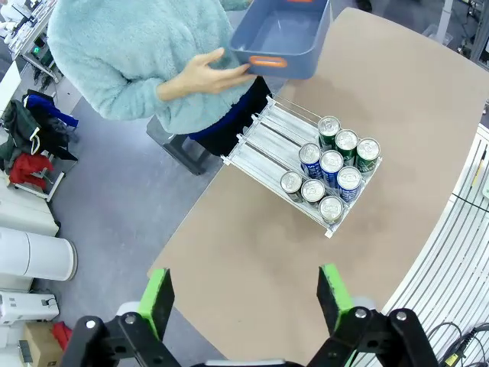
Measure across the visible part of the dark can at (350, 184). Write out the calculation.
True size ≈ 4.8 cm
Endpoints: (338, 184), (361, 184)
Size in the image = 361 − 338 = 23 px
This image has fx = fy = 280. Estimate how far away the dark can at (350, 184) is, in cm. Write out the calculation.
Distance from the camera = focal length × true size ÷ size in the image = 280 × 4.8 ÷ 23 = 58.4 cm
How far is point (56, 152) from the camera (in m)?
2.205
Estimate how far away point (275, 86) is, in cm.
191.4
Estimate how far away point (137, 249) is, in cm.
190.4
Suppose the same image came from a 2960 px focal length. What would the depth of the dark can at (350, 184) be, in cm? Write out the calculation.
Distance from the camera = focal length × true size ÷ size in the image = 2960 × 4.8 ÷ 23 = 617.7 cm
